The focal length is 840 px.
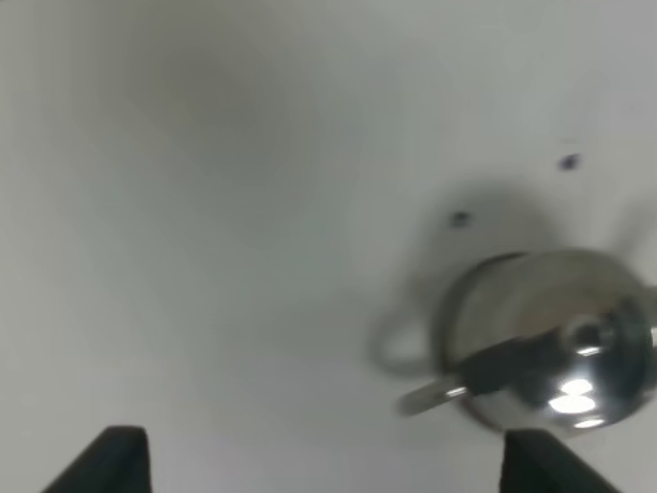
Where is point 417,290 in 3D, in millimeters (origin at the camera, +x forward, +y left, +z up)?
(441, -47, -23)

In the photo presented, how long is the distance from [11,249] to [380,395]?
0.21 m

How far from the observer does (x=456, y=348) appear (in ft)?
1.32

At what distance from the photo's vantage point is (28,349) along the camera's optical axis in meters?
0.43

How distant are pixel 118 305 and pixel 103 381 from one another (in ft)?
0.13

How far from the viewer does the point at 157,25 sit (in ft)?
1.52

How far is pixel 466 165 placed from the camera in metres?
0.45

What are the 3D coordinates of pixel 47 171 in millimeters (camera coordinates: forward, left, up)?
(448, 150, 40)

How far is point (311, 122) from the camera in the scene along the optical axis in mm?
455

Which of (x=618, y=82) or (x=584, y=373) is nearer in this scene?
(x=584, y=373)

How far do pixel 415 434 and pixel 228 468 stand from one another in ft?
0.32

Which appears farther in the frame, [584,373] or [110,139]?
[110,139]

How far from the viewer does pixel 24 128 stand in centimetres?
45.1

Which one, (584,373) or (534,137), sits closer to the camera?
(584,373)

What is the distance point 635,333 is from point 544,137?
14.2 cm

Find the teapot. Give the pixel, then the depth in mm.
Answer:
(555, 346), 349 mm

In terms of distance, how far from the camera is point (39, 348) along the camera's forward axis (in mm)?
433

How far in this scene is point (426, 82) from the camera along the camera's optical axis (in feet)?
1.51
